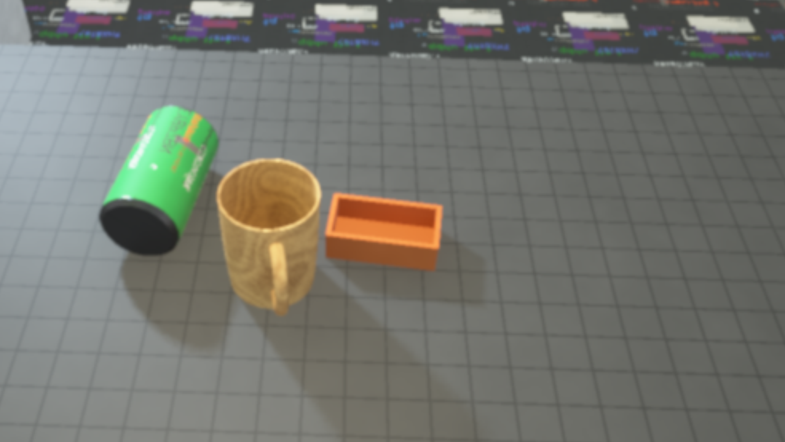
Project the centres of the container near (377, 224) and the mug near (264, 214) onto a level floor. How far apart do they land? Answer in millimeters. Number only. 98
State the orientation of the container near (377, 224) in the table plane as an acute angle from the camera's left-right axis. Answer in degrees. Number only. 6
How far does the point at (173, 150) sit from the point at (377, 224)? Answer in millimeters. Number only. 181
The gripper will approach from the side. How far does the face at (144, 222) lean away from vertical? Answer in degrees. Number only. 0
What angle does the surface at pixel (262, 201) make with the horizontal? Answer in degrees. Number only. 88
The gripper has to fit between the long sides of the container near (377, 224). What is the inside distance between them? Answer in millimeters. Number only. 40
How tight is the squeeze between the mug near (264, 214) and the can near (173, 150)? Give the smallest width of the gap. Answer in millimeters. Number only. 39
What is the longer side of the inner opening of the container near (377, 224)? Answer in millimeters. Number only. 83
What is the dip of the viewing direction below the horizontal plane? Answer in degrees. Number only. 46
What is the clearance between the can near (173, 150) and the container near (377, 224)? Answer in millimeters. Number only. 111
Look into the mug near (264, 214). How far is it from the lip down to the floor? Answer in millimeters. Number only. 89
